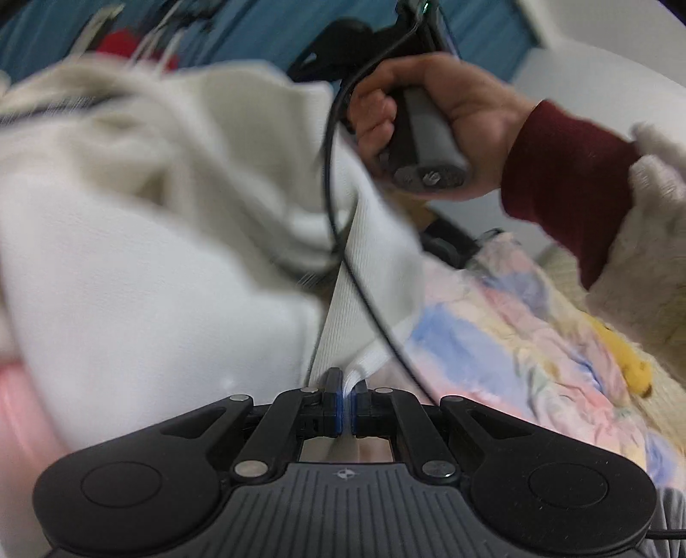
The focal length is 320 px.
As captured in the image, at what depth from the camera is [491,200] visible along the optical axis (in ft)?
6.05

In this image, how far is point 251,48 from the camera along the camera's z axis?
1044mm

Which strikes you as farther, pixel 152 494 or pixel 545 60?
pixel 545 60

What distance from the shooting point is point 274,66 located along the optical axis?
1.15 m

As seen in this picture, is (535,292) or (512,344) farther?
(535,292)

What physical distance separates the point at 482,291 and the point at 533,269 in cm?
47.1

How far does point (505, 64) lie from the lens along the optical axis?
5.226 ft

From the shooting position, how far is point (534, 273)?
3.767ft

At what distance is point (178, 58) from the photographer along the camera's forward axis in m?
0.91

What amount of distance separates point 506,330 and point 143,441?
2.692 ft

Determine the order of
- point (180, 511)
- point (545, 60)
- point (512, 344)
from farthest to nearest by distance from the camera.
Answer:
1. point (545, 60)
2. point (512, 344)
3. point (180, 511)

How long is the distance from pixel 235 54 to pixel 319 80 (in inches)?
52.41

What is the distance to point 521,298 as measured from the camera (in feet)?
3.55

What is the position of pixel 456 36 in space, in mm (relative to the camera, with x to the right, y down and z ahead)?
(637, -1588, 1351)

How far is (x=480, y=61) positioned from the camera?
1.52 meters

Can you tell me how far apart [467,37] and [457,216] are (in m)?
1.24

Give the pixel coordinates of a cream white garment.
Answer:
[141,274]

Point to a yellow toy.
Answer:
(622,356)

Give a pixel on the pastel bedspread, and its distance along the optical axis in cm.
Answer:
[506,343], 67.5 cm

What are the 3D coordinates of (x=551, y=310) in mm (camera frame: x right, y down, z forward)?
(762, 31, 1043)
